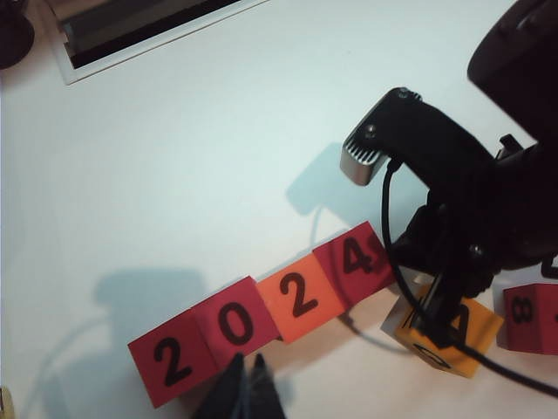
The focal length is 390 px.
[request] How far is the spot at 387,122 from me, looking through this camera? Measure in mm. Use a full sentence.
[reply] The distance from the camera to the spot at 387,122 is 230 millimeters.
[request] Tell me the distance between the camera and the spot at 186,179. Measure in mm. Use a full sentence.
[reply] From where the picture was taken, the spot at 186,179 is about 380 millimeters away.
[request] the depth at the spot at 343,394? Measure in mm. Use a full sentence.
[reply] The estimated depth of the spot at 343,394 from the camera is 325 millimeters.
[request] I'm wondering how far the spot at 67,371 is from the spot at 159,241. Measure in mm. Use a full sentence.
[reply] The estimated distance from the spot at 67,371 to the spot at 159,241 is 131 millimeters.
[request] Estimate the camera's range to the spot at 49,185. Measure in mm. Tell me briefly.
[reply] The spot at 49,185 sits 383 millimeters from the camera.
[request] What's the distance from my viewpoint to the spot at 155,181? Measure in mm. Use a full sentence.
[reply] In camera coordinates, the spot at 155,181 has a depth of 380 millimeters.
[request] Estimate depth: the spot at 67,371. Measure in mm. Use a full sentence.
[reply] The camera is separated from the spot at 67,371 by 336 millimeters.
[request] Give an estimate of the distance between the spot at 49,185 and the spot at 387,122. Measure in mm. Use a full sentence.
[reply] distance from the spot at 49,185 to the spot at 387,122 is roughly 326 millimeters
